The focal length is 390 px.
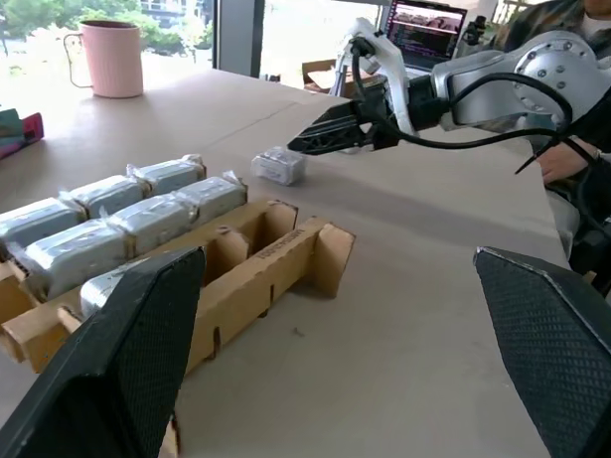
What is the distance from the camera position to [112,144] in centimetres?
41.6

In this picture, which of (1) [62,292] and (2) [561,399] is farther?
(1) [62,292]

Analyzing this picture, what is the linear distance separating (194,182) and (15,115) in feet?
0.590

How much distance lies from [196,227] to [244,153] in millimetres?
216

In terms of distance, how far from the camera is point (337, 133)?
1.213 feet

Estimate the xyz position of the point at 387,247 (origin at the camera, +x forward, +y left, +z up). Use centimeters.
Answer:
(32.1, -6.7, -1.6)

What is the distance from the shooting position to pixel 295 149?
402mm

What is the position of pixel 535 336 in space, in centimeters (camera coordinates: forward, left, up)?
(7.6, -4.5, -2.1)

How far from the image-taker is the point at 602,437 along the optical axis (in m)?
0.061

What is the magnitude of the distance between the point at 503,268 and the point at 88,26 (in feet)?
1.957

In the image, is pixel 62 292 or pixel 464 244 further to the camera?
pixel 464 244

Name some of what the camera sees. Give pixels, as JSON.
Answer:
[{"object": "laptop", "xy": [425, 31]}, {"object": "person", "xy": [580, 141]}]

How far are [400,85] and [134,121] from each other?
0.328 metres

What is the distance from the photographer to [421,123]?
33.9 cm

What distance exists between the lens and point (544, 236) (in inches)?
14.65

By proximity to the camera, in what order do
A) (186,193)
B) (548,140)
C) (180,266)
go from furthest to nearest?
(548,140)
(186,193)
(180,266)

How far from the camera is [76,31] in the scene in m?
0.538

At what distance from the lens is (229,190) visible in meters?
0.272
